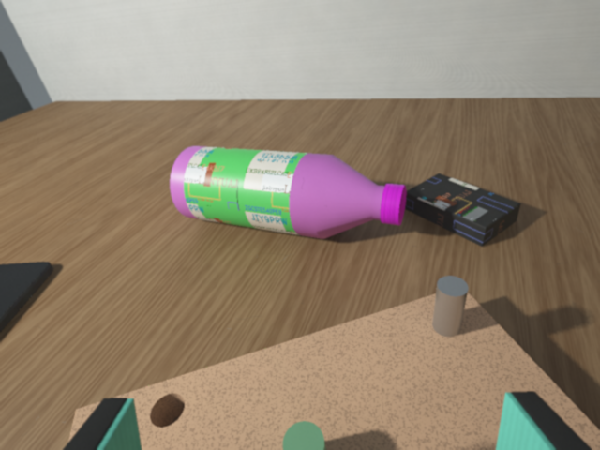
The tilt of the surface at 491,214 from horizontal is 0°.
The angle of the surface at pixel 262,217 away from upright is 9°.
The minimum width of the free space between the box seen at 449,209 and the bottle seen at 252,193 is 0.026m.
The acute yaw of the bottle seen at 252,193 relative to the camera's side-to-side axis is 23°.
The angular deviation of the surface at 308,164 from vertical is 77°.
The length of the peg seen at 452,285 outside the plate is 0.030m.
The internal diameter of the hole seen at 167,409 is 0.017m.
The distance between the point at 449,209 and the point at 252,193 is 0.153m.
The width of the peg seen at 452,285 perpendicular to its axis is 0.014m.
